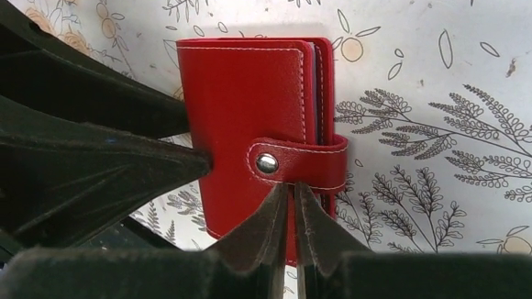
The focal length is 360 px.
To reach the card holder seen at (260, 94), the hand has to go left.
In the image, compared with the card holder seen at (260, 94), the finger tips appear lower.
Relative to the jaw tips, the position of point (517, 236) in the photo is lower.
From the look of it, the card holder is 14.9 cm from the camera.
